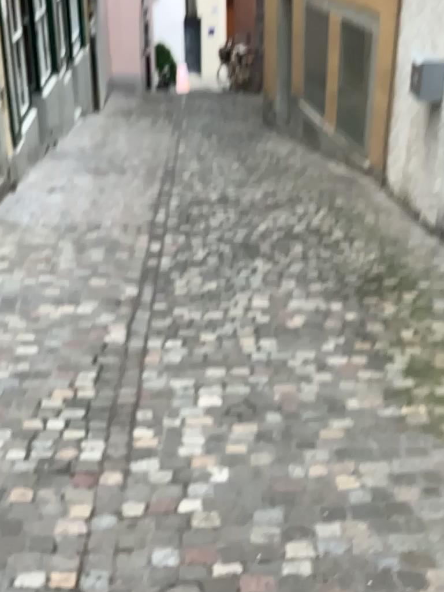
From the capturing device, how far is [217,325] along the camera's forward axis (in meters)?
4.80

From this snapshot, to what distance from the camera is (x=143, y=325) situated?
4778mm

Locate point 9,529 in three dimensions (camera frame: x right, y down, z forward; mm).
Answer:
(-669, 733, 2887)

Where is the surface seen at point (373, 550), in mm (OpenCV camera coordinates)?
(458, 770, 2778)

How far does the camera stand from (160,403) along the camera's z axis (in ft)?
12.7

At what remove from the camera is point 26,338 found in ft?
15.0

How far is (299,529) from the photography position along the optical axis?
9.54 feet

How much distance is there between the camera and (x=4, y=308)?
500 centimetres

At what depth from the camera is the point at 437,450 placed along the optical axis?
11.2 feet

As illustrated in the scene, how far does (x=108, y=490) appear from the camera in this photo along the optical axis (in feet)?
10.3

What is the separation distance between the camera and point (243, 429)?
361 centimetres
